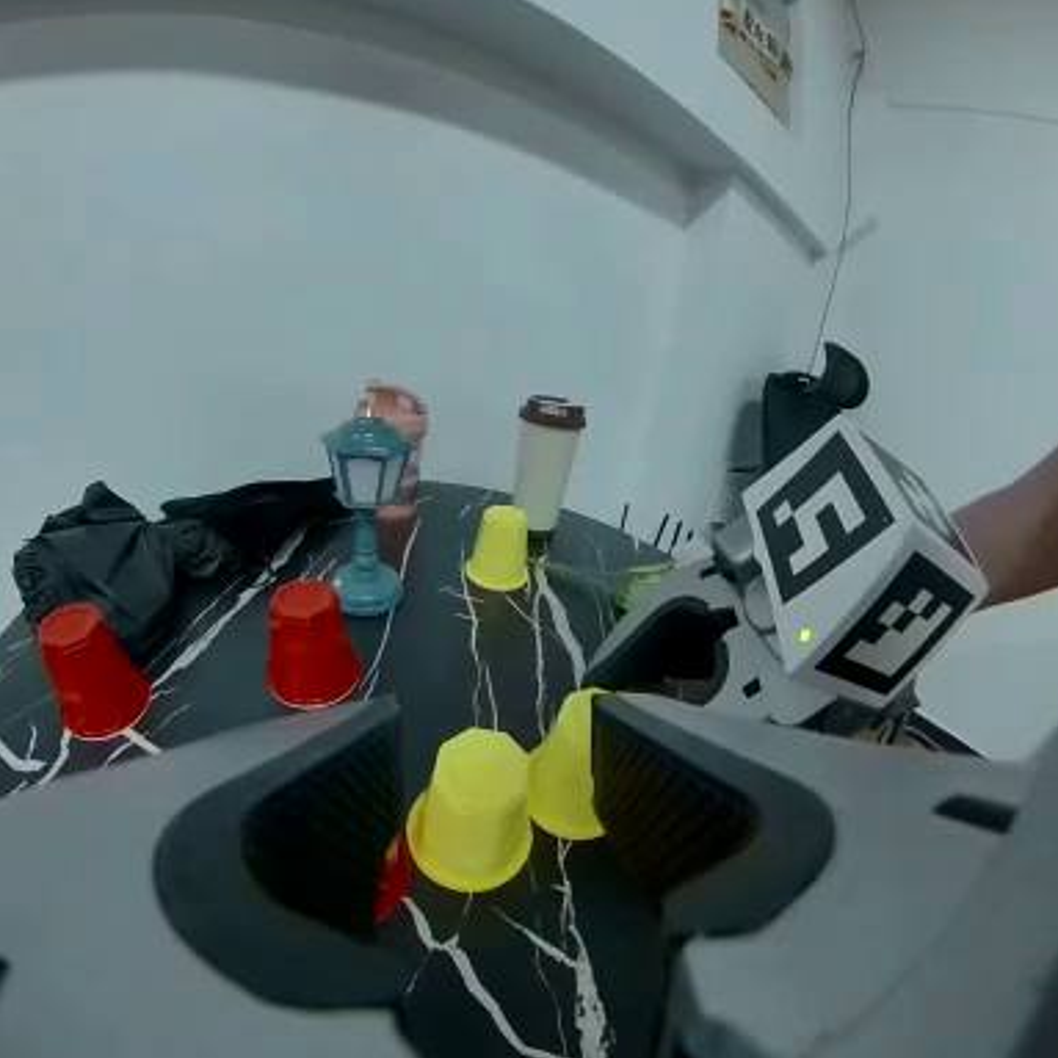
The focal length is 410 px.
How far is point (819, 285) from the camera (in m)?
1.109
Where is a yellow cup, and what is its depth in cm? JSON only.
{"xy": [468, 827], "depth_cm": 16.6}
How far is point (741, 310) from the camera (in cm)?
97.3
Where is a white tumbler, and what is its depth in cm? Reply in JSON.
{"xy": [553, 424], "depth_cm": 51.0}
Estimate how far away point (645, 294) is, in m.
0.907
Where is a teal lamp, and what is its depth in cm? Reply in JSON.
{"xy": [368, 454], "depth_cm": 32.8}
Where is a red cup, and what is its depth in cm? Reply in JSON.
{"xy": [313, 664], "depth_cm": 27.5}
